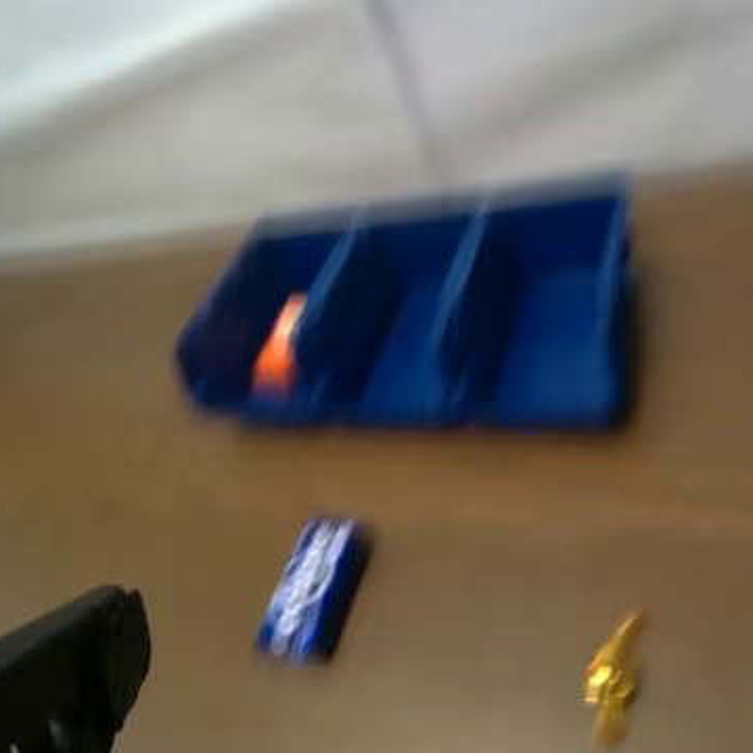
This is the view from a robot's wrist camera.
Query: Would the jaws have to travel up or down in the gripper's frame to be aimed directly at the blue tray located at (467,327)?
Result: Down.
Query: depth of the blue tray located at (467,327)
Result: Roughly 408 millimetres.
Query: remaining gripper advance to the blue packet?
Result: Roughly 205 millimetres.
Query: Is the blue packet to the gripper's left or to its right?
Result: Left.
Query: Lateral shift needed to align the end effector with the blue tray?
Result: Left by 8 millimetres.
